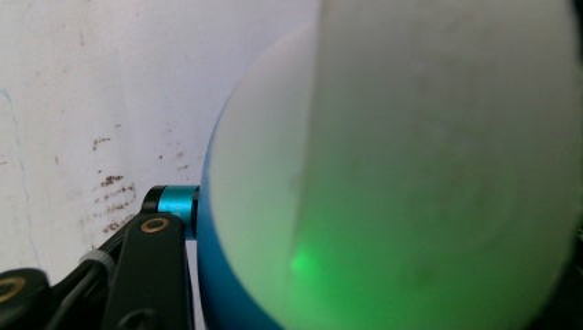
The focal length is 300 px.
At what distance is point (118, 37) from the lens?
0.254 m

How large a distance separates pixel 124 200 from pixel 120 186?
0.011m

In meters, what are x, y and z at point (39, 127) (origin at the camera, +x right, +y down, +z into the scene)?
(-0.200, -0.030, 0.234)

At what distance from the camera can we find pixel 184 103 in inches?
9.44

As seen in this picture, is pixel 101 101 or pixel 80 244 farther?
pixel 101 101

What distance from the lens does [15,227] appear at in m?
0.216

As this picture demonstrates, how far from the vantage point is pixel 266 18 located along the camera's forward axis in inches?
10.24

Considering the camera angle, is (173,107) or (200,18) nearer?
(173,107)

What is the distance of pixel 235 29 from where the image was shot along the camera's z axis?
0.257 meters

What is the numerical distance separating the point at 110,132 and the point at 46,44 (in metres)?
0.104

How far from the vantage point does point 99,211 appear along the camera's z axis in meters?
0.219

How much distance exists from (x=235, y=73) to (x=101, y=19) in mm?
132

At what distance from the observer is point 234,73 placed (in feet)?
0.809

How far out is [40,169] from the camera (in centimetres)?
22.6

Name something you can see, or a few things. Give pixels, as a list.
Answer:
- bottle (413, 171)

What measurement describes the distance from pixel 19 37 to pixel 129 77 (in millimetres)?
105

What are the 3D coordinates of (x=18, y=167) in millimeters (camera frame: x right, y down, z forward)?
(-209, 2, 227)
